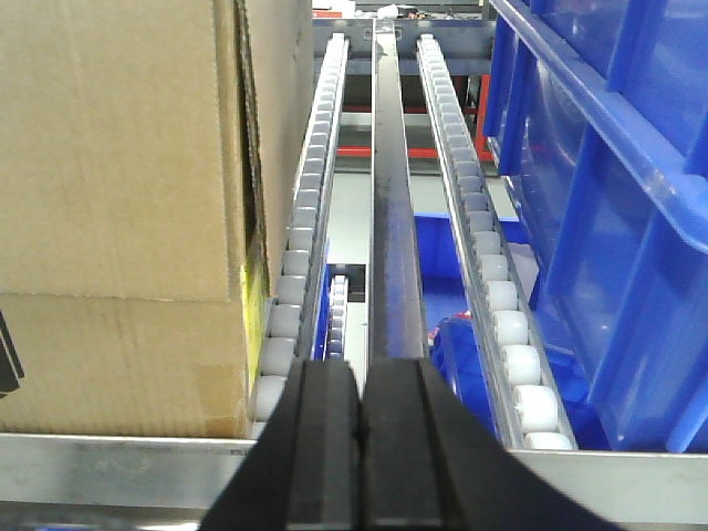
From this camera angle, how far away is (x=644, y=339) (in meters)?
0.284

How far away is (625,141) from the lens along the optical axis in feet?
0.911

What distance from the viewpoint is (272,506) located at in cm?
7.0

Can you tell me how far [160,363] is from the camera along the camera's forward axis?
27.5cm

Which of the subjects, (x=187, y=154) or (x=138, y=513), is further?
(x=138, y=513)

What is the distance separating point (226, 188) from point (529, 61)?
374mm

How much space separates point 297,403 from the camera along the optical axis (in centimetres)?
9.3

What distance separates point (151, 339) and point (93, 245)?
2.30 inches

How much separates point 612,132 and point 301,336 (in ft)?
0.752

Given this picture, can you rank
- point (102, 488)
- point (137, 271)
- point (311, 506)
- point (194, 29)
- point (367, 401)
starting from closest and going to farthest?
point (311, 506)
point (367, 401)
point (194, 29)
point (137, 271)
point (102, 488)

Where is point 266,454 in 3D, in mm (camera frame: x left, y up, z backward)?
(13, -30, -80)

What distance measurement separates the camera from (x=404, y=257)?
44.2 centimetres

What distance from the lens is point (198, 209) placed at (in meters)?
0.222

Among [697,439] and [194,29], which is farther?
[697,439]

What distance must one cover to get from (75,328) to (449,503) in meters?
0.237

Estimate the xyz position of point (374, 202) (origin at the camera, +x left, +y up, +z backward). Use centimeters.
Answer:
(-2.0, 4.2, -51.9)

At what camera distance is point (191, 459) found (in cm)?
30.0

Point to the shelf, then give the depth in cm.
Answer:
[505,321], 39.7 cm
